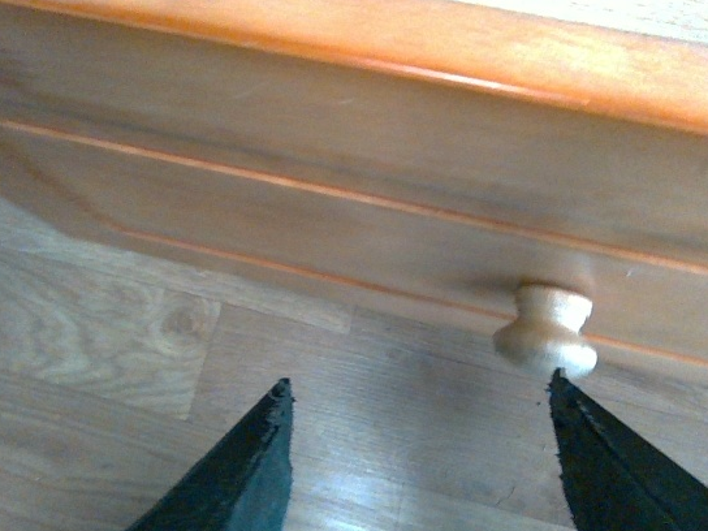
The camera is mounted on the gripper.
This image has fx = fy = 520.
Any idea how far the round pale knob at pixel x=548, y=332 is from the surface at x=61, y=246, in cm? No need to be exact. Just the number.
52
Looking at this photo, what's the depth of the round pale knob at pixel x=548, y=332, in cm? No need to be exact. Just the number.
12
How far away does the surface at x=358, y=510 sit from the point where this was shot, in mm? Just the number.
419
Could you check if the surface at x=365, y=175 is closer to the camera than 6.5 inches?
Yes.
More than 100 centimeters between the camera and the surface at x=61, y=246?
No.
